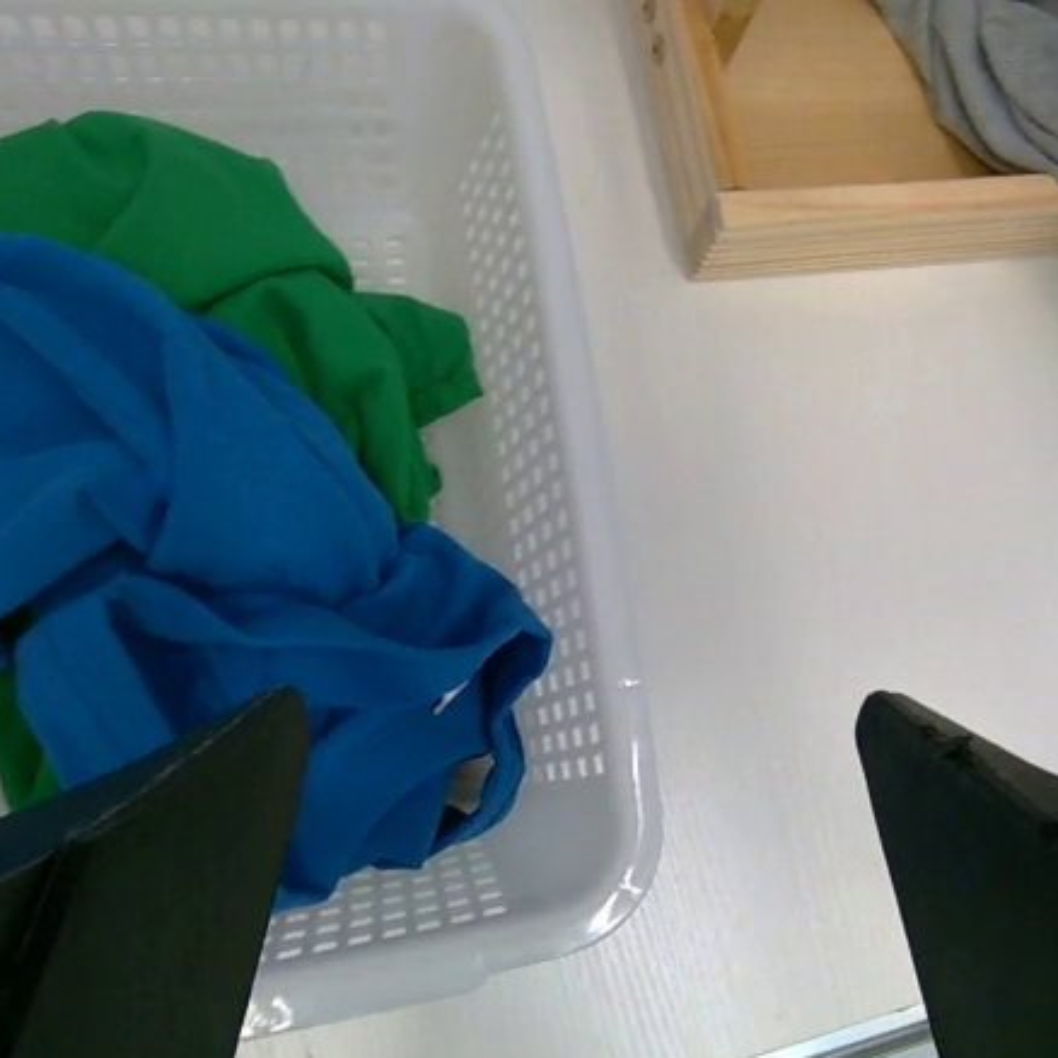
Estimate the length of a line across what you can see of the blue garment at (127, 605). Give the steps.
Real size ≈ 12.8 cm
Opposite edges: (25, 714), (313, 407)
Size in pixels = √((313 − 25)² + (714 − 407)²) = 421 px
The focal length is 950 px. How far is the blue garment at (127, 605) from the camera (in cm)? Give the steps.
Distance = focal length × real size ÷ size in pixels = 950 × 12.8 ÷ 421 = 28.9 cm
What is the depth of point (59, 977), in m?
0.079
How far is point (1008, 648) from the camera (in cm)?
44.7
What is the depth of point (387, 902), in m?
0.306
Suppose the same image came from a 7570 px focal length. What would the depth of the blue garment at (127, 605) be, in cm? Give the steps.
Distance = focal length × real size ÷ size in pixels = 7570 × 12.8 ÷ 421 = 230.2 cm
